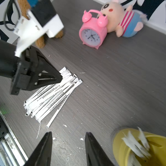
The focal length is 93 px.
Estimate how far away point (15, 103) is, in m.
0.431
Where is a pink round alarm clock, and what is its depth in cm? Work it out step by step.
Location: (91, 36)
Opposite edges: (81, 26), (107, 31)
Size in pixels = √((107 − 81)² + (31 − 26)²) = 26 px
Physical size ≈ 9.4 cm
Distance = focal length × physical size ÷ size in pixels = 93 × 9.4 ÷ 26 = 33.6 cm
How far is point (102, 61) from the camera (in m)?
0.395
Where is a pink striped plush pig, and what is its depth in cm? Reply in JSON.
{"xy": [122, 23], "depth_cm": 34.7}
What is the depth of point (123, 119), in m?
0.325
